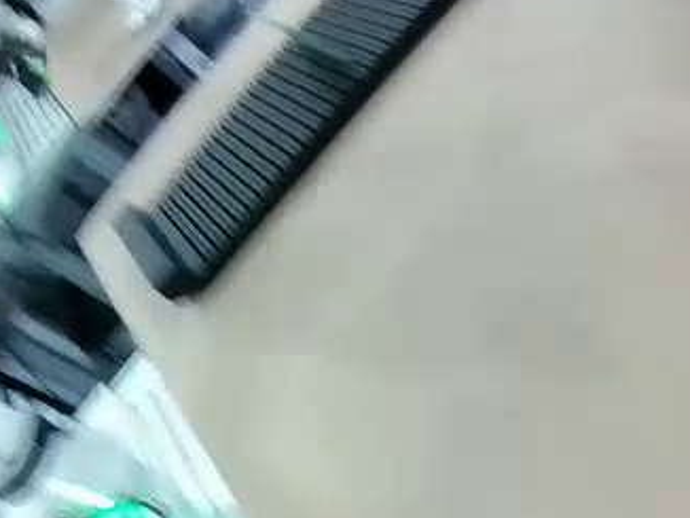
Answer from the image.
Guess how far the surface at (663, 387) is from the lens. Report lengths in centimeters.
40.1cm

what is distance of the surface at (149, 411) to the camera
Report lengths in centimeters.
94.9cm

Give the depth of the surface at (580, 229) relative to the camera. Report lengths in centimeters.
49.4cm

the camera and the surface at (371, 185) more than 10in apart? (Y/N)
Y

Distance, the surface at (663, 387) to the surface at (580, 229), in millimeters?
131mm

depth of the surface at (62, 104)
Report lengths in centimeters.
191.6cm

